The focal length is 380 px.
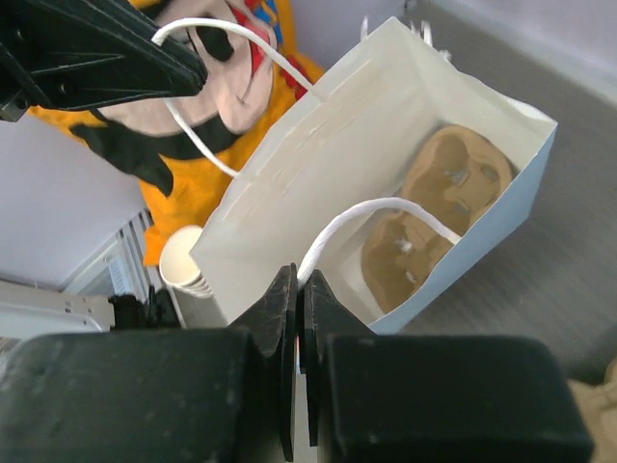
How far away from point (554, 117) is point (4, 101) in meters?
0.600

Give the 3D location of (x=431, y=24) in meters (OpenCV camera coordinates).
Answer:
(0.220, -0.374, 0.677)

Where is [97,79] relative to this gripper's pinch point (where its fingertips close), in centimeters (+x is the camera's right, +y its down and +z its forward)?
(-11.1, -9.9, 5.1)

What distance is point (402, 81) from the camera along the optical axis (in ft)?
0.947

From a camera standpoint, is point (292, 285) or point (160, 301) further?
point (160, 301)

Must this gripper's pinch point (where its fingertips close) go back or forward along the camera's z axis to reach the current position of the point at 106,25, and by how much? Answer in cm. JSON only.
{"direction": "forward", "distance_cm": 2.6}

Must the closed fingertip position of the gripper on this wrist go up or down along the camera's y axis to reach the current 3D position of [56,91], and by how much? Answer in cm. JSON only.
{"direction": "up", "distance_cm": 9.3}

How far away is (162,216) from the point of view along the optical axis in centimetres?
62.2

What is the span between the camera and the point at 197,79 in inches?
7.63

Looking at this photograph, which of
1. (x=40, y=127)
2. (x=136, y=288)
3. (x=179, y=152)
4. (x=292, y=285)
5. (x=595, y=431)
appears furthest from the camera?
(x=136, y=288)

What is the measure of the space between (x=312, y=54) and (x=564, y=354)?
662mm

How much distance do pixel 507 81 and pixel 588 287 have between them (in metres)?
0.326

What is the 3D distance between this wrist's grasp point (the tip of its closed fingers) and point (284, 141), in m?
0.158

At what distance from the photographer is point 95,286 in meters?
0.809

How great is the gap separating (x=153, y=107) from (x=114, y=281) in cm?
44.9

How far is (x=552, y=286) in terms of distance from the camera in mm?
443

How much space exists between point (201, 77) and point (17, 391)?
0.191 m

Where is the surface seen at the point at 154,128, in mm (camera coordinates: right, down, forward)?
(-209, -138, 505)

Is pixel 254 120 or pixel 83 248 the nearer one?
pixel 254 120

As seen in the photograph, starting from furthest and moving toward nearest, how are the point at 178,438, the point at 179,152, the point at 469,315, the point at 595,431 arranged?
the point at 179,152 > the point at 469,315 > the point at 595,431 > the point at 178,438

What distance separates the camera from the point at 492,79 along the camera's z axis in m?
0.582

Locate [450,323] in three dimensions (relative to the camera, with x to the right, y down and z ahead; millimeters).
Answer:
(179, 117, 477)

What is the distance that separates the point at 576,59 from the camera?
0.538 metres

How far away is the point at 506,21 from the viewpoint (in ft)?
2.005

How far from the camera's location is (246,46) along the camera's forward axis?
509 millimetres

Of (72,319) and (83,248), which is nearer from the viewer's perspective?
(72,319)

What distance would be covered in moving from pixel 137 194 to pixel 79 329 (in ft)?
1.240
